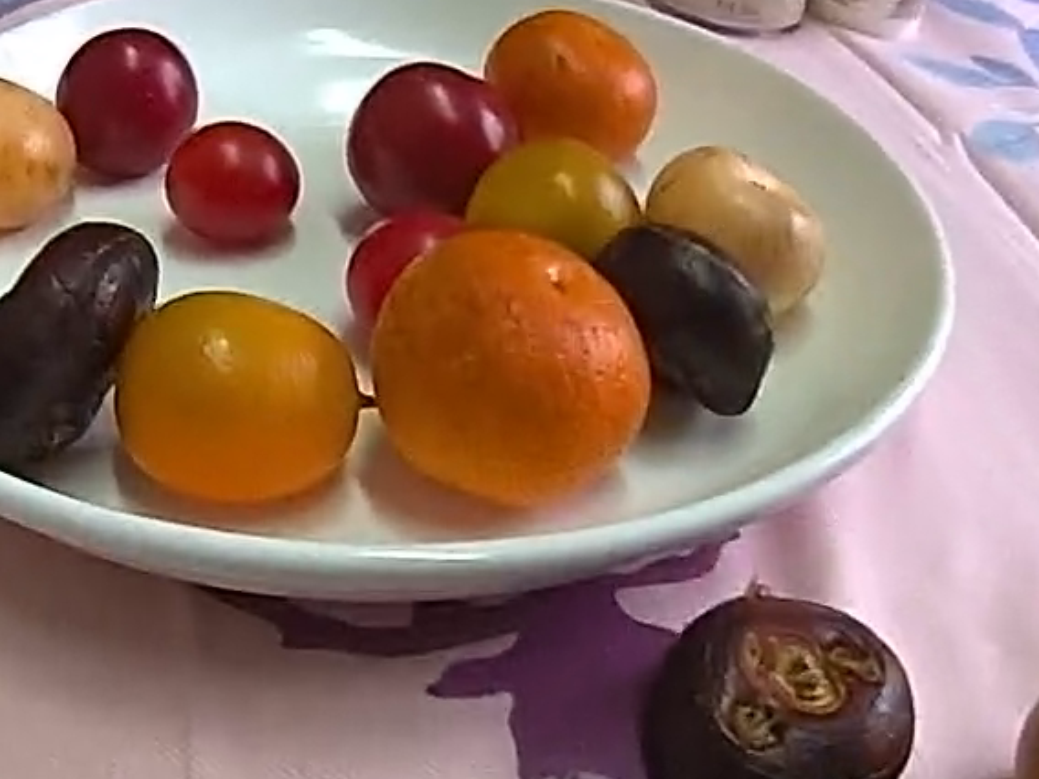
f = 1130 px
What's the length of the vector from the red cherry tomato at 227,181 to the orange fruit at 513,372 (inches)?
4.2 inches
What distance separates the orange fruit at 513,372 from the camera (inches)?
6.8 inches
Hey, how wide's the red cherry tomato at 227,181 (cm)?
3.0 centimeters
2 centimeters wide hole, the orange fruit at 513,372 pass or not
no
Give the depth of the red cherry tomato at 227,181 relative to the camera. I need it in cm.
24.3 centimeters
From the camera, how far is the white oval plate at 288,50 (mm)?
319 millimeters
